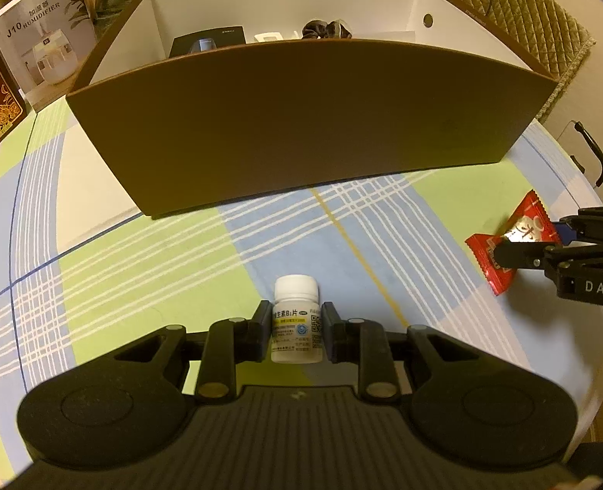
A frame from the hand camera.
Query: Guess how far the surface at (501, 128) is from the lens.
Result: 0.187 m
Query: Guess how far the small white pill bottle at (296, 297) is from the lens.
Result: 0.147 m
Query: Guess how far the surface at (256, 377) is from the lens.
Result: 0.156 m
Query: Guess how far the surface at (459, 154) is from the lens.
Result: 0.214 m
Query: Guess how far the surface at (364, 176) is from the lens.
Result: 0.222 m
